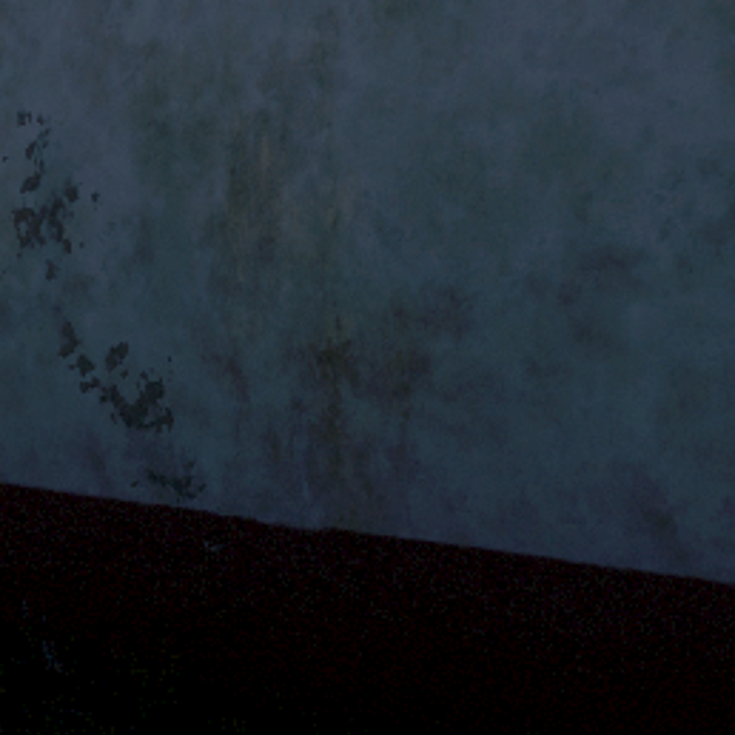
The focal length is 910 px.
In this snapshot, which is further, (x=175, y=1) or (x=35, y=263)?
(x=35, y=263)

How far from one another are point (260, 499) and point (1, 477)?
64.0 inches

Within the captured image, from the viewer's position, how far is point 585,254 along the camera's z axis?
3.20 metres

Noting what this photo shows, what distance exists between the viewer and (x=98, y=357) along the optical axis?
4288mm

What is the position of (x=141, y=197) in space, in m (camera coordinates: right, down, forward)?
(-1.06, -0.79, 4.09)

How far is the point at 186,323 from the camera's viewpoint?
13.2 ft

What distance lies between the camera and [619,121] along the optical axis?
3.10 meters

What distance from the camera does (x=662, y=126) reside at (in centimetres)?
305

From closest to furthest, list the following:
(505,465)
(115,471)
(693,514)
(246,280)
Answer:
1. (693,514)
2. (505,465)
3. (246,280)
4. (115,471)

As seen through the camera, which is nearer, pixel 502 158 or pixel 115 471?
pixel 502 158

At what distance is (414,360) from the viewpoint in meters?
3.53

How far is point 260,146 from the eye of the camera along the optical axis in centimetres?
377

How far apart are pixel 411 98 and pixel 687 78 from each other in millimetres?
977

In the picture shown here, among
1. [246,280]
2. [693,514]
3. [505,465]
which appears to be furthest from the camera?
[246,280]

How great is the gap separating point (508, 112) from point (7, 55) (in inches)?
109

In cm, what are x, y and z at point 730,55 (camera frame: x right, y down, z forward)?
(115, -100, 293)

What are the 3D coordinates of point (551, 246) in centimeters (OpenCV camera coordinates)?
(63, -44, 325)

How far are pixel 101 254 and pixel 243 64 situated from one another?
1.17 metres

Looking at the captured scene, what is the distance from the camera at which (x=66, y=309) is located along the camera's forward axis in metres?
4.36

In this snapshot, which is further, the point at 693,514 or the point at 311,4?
the point at 311,4

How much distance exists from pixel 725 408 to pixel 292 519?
171 cm

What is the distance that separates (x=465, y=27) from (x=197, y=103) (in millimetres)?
1270

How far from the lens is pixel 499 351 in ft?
11.1
